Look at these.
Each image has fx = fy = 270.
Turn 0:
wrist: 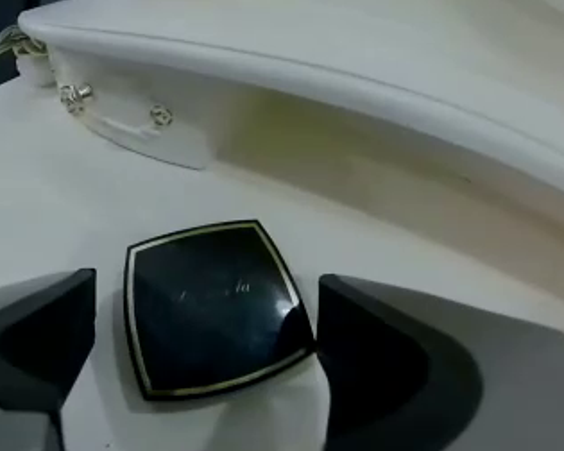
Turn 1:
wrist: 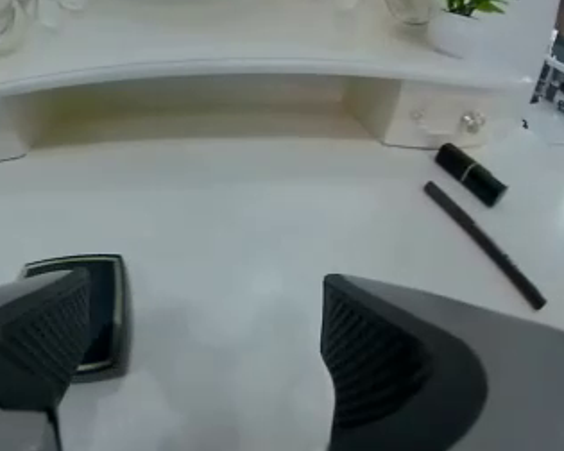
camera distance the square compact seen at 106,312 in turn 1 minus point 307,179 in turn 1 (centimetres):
-11.4
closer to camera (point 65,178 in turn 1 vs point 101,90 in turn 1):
point 65,178 in turn 1
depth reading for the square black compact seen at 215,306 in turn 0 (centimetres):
10.3
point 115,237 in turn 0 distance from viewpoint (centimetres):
12.7
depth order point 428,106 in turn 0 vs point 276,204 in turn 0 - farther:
point 276,204 in turn 0
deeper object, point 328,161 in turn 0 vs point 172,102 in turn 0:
point 328,161 in turn 0
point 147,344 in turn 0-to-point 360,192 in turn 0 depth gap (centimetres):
8.9
